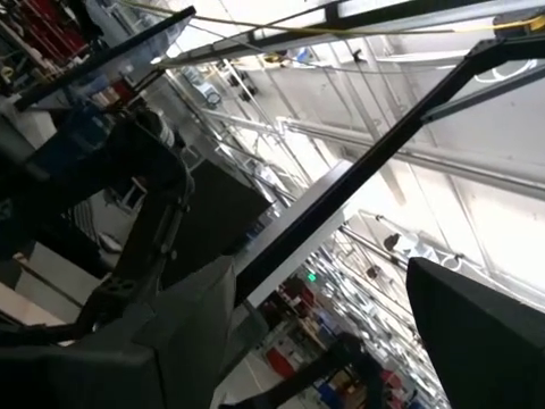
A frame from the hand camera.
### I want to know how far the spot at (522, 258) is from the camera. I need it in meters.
3.459 meters

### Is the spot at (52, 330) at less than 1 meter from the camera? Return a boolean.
True

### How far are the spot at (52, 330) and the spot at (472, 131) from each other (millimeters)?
3169 millimeters

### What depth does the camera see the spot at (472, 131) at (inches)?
115.1 inches

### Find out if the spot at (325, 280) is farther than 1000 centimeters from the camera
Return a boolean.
False

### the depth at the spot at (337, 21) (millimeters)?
1956 millimeters

